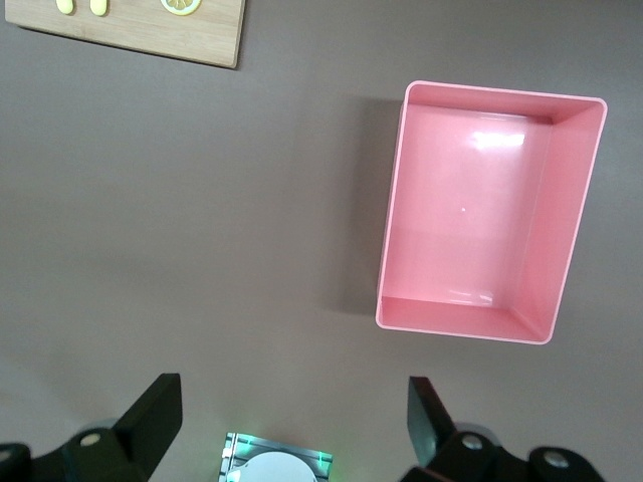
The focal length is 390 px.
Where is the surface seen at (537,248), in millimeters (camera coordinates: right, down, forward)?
(315, 9, 571)

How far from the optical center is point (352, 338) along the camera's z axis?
64.8 centimetres

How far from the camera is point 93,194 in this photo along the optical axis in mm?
617

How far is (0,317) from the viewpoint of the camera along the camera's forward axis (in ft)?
2.21

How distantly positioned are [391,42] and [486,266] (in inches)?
14.30

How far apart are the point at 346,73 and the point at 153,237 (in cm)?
39.4

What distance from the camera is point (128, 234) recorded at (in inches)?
24.75

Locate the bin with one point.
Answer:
[392,221]

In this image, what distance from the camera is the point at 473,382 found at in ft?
2.14

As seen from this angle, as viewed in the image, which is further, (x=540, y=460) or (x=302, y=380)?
(x=302, y=380)

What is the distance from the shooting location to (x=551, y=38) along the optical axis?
0.54 metres

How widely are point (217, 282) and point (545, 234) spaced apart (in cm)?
50.6

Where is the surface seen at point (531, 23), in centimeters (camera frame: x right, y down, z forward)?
(28.7, -30.3, 53.2)

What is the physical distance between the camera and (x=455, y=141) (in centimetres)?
56.9

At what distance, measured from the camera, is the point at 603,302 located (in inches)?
24.09

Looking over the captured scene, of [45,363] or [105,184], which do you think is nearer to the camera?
[105,184]

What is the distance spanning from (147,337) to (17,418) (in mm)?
315

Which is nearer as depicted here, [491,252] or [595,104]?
[595,104]
